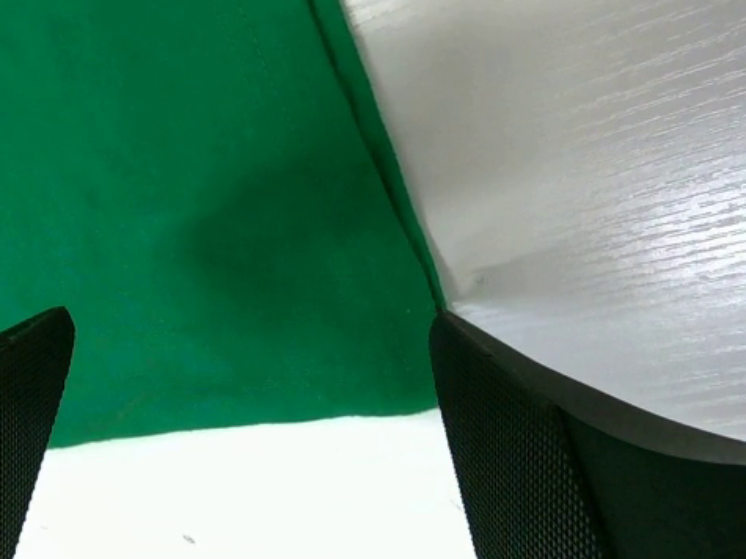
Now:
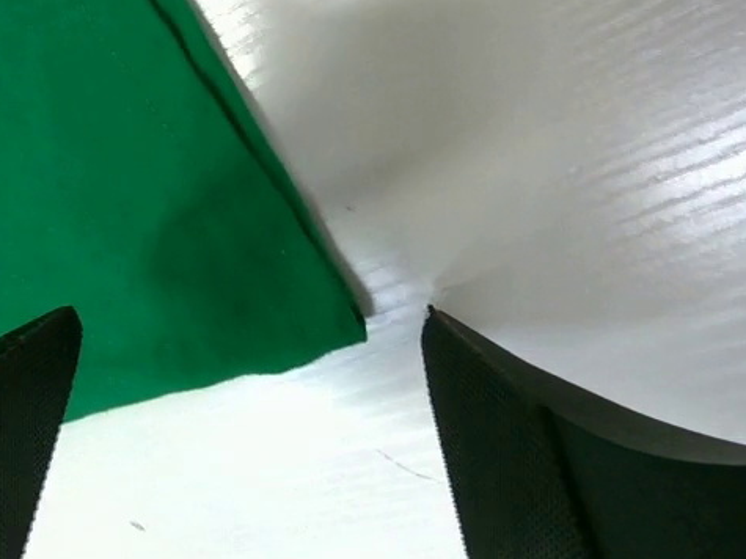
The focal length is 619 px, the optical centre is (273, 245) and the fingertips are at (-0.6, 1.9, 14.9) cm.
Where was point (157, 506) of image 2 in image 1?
[216, 523]
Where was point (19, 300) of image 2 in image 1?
[125, 316]
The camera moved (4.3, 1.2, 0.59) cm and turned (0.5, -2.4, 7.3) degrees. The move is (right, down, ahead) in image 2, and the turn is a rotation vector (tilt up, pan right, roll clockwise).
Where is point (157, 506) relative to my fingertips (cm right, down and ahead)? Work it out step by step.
Match in image 1: (216, 523)
Lens distortion: small
Without the rotation = (216, 523) rotated by (-0.5, 2.4, -7.3) degrees = (278, 532)
Disparity in x = 278 - 157 = 121 px
Pixels from centre = 278 - 273 = 5 px
Depth = (focal length × move right - pixels from centre × move ahead) / disparity = (619 × 4.3 - 5 × 0.59) / 121 = (2661.7 - 2.95) / 121 = 2658.75 / 121 = 22.0 cm
Right of the camera = (x - centre x) × depth / focal length = (157 - 273) × 22.0 / 619 = -4.1 cm
Down from the camera = (y - centre y) × depth / focal length = (506 - 245) × 22.0 / 619 = 9.3 cm
Offset = (right, down, depth) - fingertips = (-4.1, 9.3, 22.0) - (-0.6, 1.9, 14.9) = (-3.5, 7.4, 7.1) cm
If I closed now, would that point be between the fingertips? no
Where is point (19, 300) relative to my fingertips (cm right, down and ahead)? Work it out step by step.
Match in image 1: (125, 316)
Lens distortion: small
Without the rotation = (125, 316) rotated by (-0.5, 2.4, -7.3) degrees = (162, 337)
Disparity in x = 162 - 19 = 143 px
Pixels from centre = 162 - 273 = -111 px
Depth = (focal length × move right - pixels from centre × move ahead) / disparity = (619 × 4.3 - (-111) × 0.59) / 143 = (2661.7 - (-65.49)) / 143 = 2727.19 / 143 = 19.1 cm
Right of the camera = (x - centre x) × depth / focal length = (19 - 273) × 19.1 / 619 = -7.8 cm
Down from the camera = (y - centre y) × depth / focal length = (300 - 245) × 19.1 / 619 = 1.7 cm
Offset = (right, down, depth) - fingertips = (-7.8, 1.7, 19.1) - (-0.6, 1.9, 14.9) = (-7.2, -0.2, 4.2) cm
If I closed now, would that point be between the fingertips? no
